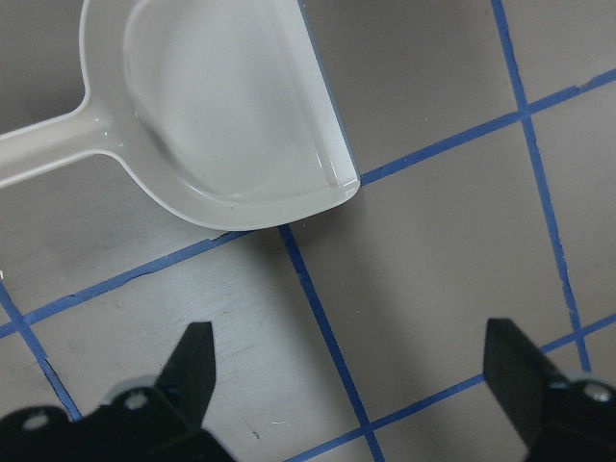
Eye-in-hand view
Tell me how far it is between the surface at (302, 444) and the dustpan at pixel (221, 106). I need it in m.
approx 0.325 metres
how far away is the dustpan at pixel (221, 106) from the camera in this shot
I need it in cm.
36.3 centimetres or so.
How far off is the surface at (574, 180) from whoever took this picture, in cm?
42.3 centimetres from the camera.
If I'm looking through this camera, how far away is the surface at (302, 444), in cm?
It's roughly 44.0 centimetres from the lens.
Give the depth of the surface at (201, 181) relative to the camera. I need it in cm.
Looks like 37.2 centimetres.
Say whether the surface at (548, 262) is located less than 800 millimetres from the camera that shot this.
yes
